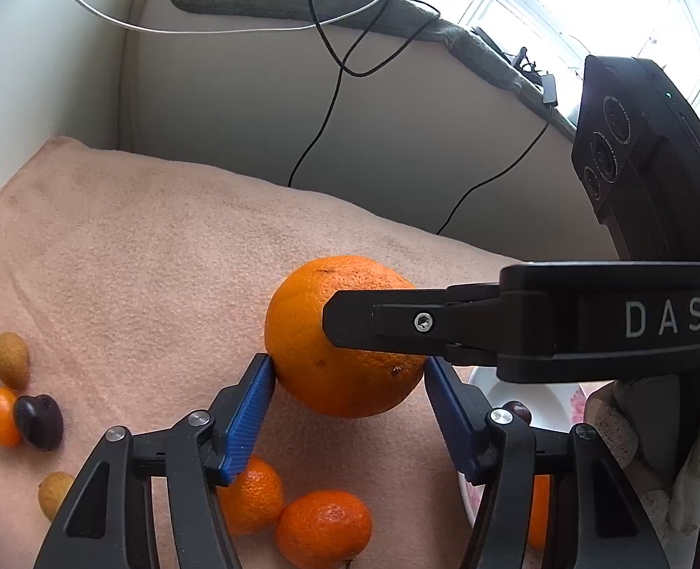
> The spot at (196, 214) or the spot at (226, 179), which one's closer?
(A) the spot at (226, 179)
(B) the spot at (196, 214)
B
> The spot at (413, 186) or the spot at (255, 379), which one's closer?
(A) the spot at (413, 186)
(B) the spot at (255, 379)
B
> The spot at (494, 230) or the spot at (255, 165), which one's closer?
(A) the spot at (494, 230)
(B) the spot at (255, 165)
B
